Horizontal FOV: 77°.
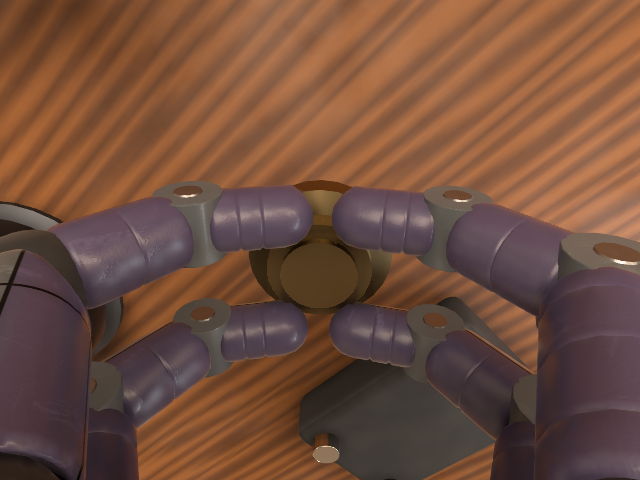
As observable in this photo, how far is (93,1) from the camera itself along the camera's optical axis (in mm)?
166

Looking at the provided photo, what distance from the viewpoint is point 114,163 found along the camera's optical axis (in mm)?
197

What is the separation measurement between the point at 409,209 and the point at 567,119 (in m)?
0.123

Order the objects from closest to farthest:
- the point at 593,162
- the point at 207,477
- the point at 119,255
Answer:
the point at 119,255
the point at 593,162
the point at 207,477

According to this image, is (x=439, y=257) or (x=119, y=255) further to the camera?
(x=439, y=257)

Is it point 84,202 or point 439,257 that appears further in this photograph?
point 84,202

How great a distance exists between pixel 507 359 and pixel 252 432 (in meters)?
0.223

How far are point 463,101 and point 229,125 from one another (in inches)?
4.25

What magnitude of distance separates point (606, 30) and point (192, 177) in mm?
194

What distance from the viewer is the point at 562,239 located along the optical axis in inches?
3.47

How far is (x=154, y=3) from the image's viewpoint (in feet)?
0.542

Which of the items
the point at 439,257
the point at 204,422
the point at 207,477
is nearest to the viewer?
the point at 439,257

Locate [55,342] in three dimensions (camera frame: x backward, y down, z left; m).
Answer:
(-0.061, 0.016, 0.040)

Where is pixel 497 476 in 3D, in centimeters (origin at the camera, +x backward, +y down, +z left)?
(-9.2, 5.4, -4.1)

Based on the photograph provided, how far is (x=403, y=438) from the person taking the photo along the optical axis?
24.0 centimetres

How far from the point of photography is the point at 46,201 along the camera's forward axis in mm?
207

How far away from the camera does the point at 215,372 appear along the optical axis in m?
0.135

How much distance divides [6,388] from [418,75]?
176mm

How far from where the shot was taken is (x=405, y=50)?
0.561 feet

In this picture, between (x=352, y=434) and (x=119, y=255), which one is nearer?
(x=119, y=255)

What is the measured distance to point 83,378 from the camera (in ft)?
0.204

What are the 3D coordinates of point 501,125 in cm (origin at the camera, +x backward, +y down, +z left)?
(-18.4, -5.3, -8.4)
